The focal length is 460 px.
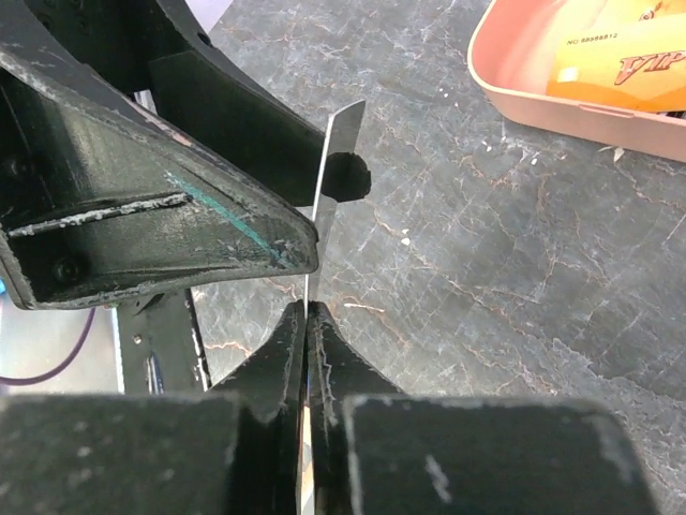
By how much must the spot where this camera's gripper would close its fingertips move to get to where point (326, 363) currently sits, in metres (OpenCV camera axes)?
(0.008, 0.004, -0.057)

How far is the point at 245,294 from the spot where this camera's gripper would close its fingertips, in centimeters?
26.3

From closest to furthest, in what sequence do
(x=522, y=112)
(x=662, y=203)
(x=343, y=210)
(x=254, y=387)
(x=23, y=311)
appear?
1. (x=254, y=387)
2. (x=662, y=203)
3. (x=522, y=112)
4. (x=343, y=210)
5. (x=23, y=311)

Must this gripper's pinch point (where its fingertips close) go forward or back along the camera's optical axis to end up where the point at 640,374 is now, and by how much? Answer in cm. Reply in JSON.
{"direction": "forward", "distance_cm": 6.9}

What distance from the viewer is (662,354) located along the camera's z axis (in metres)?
0.216

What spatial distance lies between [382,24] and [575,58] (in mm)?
187

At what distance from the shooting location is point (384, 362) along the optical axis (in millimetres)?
298

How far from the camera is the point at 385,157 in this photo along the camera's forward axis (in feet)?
1.158

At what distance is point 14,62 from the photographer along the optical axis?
0.314 ft

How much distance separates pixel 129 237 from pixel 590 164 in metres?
0.242

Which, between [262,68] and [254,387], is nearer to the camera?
[254,387]

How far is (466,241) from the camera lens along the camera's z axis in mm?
291

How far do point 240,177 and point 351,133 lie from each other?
0.066m

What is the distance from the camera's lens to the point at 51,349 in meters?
0.606

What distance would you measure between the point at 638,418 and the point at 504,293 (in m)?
0.085

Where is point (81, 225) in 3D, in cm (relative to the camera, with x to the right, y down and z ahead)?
(-7.2, -0.9, 12.2)

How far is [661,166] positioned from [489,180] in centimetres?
8.7

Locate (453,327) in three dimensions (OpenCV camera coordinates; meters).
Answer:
(0.065, 0.041, 0.278)

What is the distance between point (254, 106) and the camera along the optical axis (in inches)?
6.31

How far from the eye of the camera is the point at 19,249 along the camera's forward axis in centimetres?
11.4

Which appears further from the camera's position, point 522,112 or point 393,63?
point 393,63

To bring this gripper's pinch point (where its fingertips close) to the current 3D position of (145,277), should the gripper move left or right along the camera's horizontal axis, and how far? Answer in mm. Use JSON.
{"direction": "left", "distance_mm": 42}

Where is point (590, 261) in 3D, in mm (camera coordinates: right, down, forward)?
(126, 2, 246)

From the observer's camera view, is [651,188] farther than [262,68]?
No

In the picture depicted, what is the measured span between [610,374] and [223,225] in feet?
0.659

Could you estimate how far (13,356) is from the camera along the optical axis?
68.7 cm

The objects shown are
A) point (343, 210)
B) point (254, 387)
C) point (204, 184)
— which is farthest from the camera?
point (343, 210)
